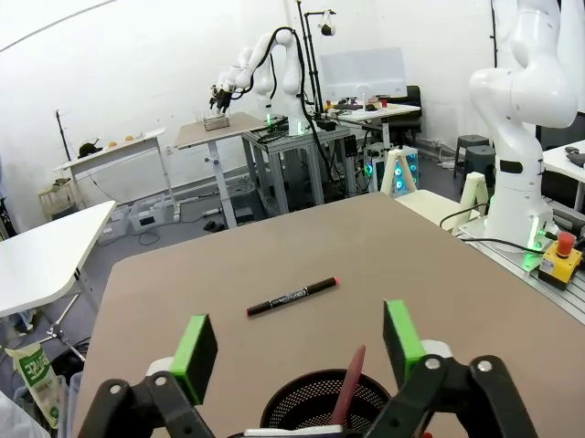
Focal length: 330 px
What's the camera's distance to pixel (261, 291), in millimeters?
Answer: 469 mm
What's the depth to pixel (164, 57), in millimeters?
Answer: 3412 mm
what is distance of pixel (205, 97) to the camera
(in millimeters)
Answer: 3763 mm
From the camera, how far is pixel (92, 222), in millimeters?
Answer: 878 mm
How far is pixel (126, 245) from where the picture was taken, in millimeters?
Answer: 3071 mm
What's farther from the viewpoint: pixel (231, 337) or pixel (157, 420)?
Answer: Pixel (231, 337)
